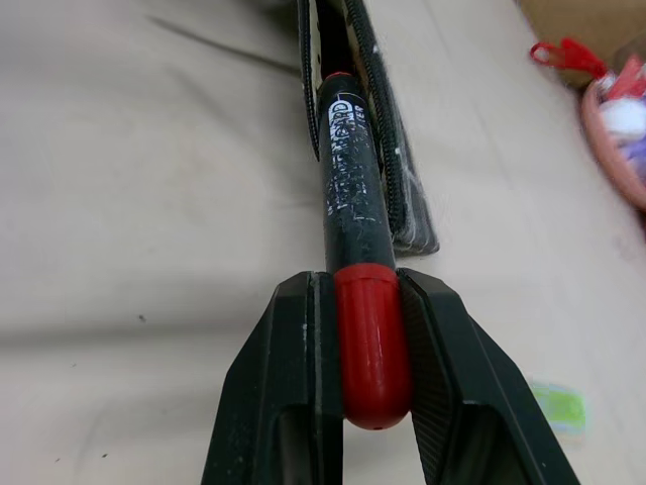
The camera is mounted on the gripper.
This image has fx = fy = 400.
From the surface at (525, 67), how far is the surface at (381, 98)?
approx. 39.7 cm
In three-dimensional space, how far apart are the surface at (459, 99) and the surface at (332, 278)?
approx. 30.6 cm
Does the camera see the surface at (332, 278) from a shorter distance than the surface at (289, 226)? (yes/no)
yes
Say whether the surface at (155, 106) sits closer to the lens than the surface at (381, 98) does. (yes/no)
no
Say which is more distant from the camera: the surface at (525, 67) or the surface at (186, 236).
the surface at (525, 67)
